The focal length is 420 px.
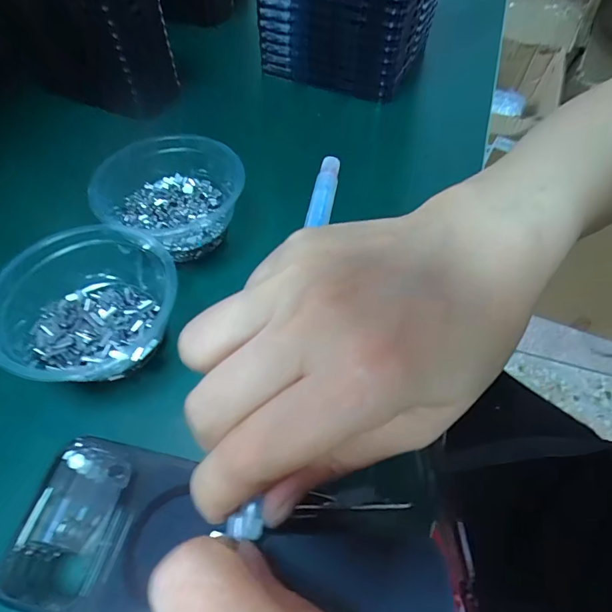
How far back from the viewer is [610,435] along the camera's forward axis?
105.9cm

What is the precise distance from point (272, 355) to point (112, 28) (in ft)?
1.335

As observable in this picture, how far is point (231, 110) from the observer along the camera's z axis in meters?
0.545

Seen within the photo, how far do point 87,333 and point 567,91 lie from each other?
162.8cm

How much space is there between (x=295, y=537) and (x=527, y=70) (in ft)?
5.443

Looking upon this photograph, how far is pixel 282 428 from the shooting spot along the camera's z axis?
0.114m

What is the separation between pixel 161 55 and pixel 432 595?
506mm

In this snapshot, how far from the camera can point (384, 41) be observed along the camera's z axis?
0.418 m

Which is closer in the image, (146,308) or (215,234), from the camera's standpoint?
(146,308)

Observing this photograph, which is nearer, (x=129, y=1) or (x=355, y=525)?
(x=355, y=525)

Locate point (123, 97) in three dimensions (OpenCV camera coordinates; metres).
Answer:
(-0.193, -0.221, 0.443)

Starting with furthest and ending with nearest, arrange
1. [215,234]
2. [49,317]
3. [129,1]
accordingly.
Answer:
[129,1]
[215,234]
[49,317]

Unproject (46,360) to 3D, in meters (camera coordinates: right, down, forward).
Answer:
(-0.163, 0.034, 0.263)

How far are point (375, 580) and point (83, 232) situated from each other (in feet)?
0.865

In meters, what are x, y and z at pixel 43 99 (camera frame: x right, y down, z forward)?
(-0.294, -0.232, 0.469)

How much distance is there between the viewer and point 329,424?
11.2 centimetres

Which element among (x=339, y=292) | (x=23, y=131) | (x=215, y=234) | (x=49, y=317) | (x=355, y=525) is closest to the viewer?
(x=339, y=292)

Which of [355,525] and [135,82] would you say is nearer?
[355,525]

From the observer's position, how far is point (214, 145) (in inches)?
13.22

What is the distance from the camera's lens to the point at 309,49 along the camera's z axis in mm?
465

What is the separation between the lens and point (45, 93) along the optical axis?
1.523 feet

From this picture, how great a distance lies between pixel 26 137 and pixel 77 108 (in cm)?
7.4

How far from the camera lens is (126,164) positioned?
34.0 centimetres
